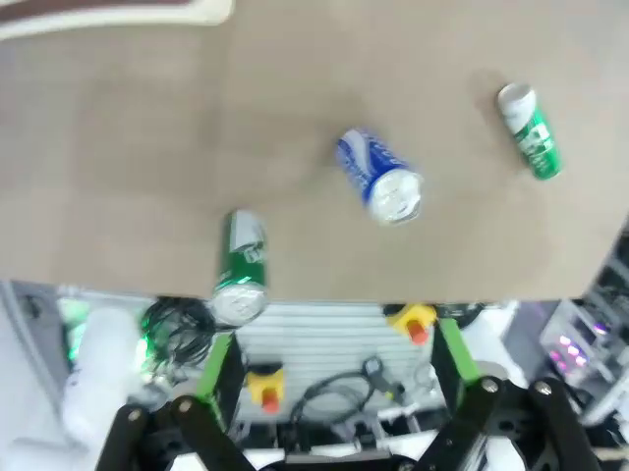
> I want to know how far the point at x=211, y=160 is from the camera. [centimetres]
37.5 cm
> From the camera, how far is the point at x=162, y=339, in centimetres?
62.3 cm
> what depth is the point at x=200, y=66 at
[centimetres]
31.9 cm
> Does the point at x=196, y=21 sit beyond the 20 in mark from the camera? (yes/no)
no
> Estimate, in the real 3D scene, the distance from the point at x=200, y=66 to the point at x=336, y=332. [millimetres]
593 mm
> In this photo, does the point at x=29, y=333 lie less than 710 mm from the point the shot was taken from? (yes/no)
no
